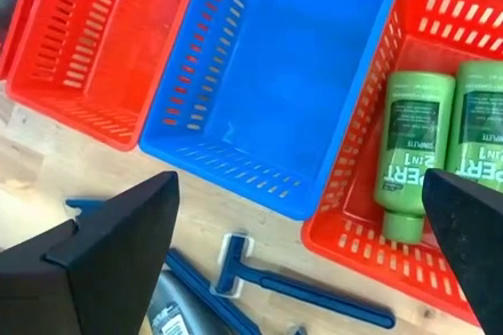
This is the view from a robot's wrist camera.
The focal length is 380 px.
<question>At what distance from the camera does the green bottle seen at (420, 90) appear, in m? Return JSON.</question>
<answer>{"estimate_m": 0.209}</answer>
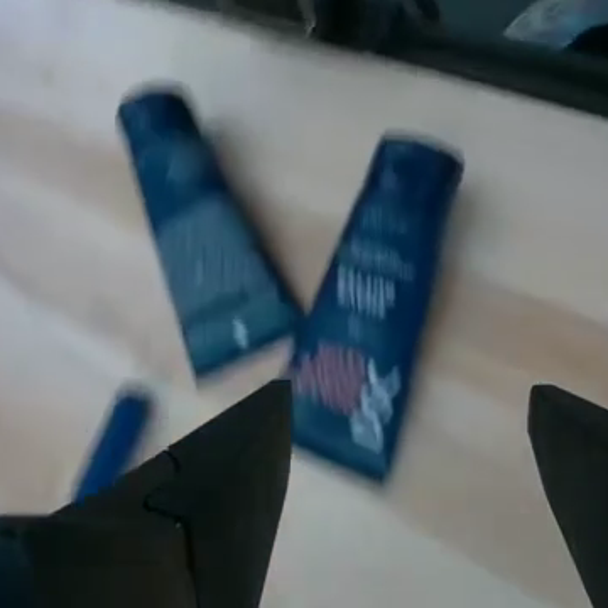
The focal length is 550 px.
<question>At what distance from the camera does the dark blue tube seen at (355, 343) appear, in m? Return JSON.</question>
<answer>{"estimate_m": 0.169}</answer>
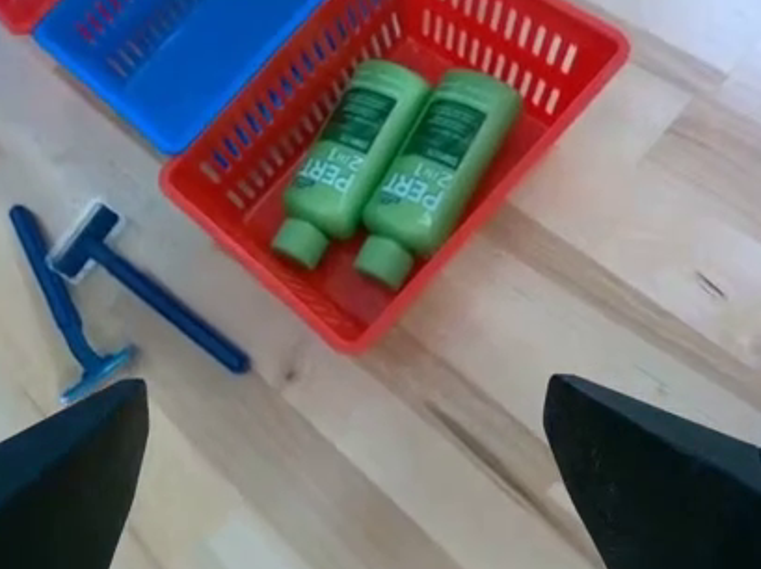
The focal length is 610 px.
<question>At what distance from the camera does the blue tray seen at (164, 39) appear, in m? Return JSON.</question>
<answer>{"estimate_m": 0.327}</answer>
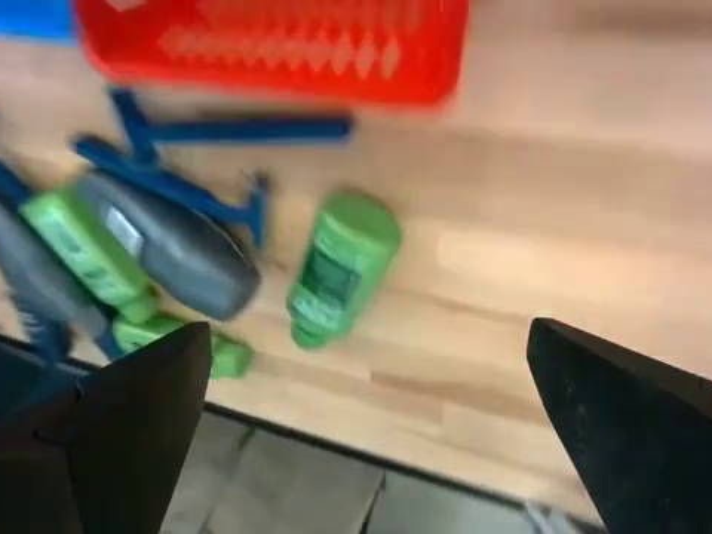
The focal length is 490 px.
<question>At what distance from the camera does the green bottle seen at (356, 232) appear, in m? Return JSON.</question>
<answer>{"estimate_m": 0.204}</answer>
